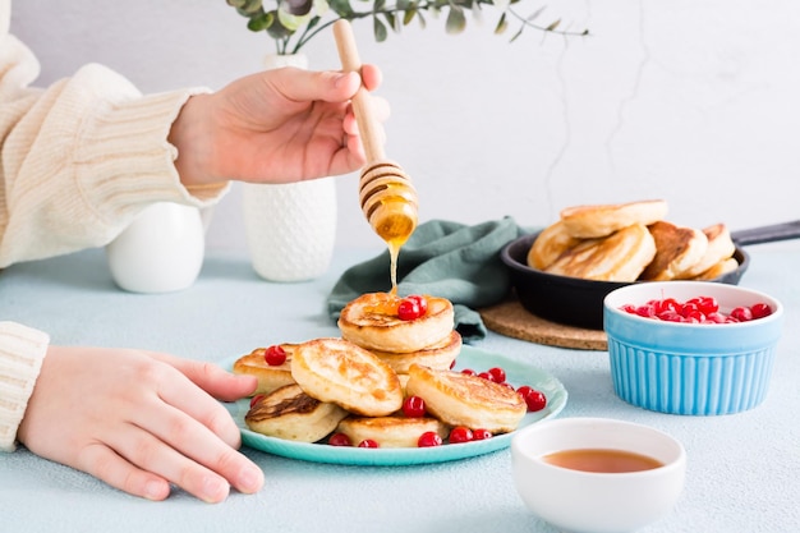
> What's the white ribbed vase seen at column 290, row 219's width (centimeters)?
About 7.4 cm
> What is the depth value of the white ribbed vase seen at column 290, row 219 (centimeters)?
About 132.4 cm
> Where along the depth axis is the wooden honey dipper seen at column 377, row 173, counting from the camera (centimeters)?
About 97.4 cm
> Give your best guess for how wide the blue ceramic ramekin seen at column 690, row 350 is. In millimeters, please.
About 98 mm
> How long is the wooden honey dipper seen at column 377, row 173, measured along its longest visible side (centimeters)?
About 15.5 cm
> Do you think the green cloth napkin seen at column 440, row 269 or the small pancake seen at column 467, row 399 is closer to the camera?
The small pancake
